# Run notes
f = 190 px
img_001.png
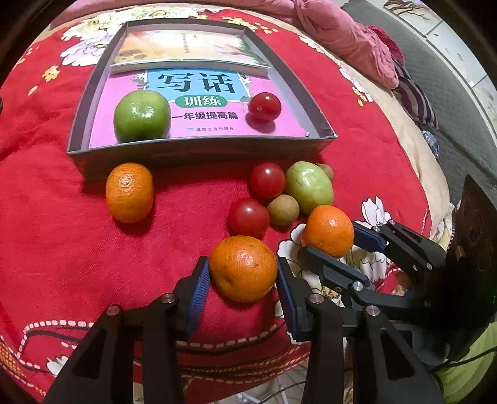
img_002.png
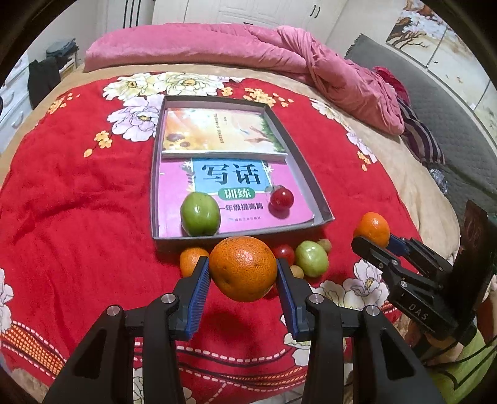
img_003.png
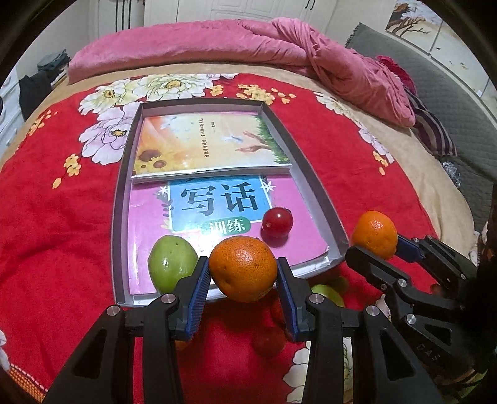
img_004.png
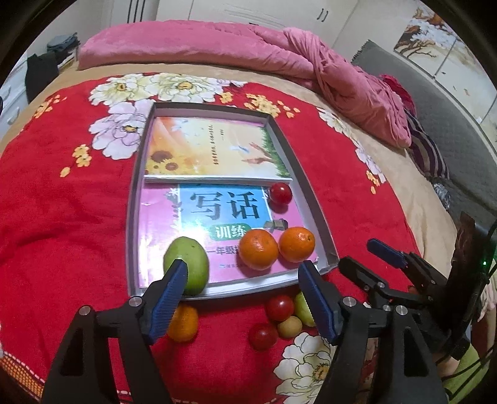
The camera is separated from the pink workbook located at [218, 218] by twenty-two centimetres.
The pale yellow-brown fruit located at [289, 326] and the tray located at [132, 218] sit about twenty centimetres from each other.
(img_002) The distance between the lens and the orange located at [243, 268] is ten centimetres.
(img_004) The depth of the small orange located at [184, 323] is fourteen centimetres.
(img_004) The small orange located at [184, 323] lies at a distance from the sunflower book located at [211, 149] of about twenty-three centimetres.
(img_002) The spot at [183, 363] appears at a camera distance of fourteen centimetres.
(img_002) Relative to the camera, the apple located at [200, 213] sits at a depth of nineteen centimetres.
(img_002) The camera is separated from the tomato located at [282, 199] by twenty-four centimetres.
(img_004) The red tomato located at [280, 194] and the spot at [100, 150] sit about twenty-seven centimetres from each other.
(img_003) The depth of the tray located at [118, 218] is sixteen centimetres.
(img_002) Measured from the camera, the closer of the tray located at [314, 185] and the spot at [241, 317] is the spot at [241, 317].
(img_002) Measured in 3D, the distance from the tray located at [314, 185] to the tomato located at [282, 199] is seven centimetres.
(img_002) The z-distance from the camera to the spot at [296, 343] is eighteen centimetres.
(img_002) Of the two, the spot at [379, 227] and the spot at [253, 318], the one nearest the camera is the spot at [379, 227].
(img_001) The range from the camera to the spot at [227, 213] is fourteen centimetres.
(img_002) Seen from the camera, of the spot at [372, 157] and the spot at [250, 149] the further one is the spot at [372, 157].
